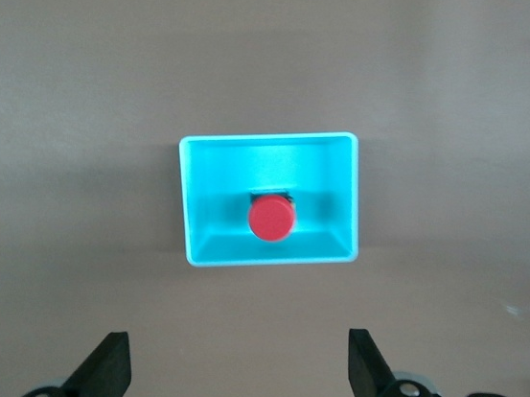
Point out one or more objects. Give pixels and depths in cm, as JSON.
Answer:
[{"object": "cyan bin", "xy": [204, 194], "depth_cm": 37.4}]

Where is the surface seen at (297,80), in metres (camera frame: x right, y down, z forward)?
(0.032, -0.115, 0.360)

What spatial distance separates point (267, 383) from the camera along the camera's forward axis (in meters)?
0.417

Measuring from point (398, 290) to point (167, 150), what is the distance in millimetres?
285

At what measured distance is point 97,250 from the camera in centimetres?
38.9

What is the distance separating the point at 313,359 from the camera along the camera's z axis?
1.353 ft

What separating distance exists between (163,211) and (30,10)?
0.225 meters

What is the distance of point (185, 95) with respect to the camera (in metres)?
0.362

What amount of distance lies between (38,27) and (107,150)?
0.424 feet

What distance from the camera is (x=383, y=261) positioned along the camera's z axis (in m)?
0.393

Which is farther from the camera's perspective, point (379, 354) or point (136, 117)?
point (136, 117)

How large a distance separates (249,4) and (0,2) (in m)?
0.234

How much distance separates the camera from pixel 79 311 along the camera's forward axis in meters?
0.400

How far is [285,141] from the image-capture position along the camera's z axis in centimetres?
35.3

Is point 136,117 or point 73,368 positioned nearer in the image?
point 136,117

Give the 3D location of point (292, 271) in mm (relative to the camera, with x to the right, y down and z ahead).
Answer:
(30, 78, 395)

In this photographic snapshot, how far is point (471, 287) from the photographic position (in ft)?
1.309

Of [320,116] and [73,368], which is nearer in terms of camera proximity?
[320,116]
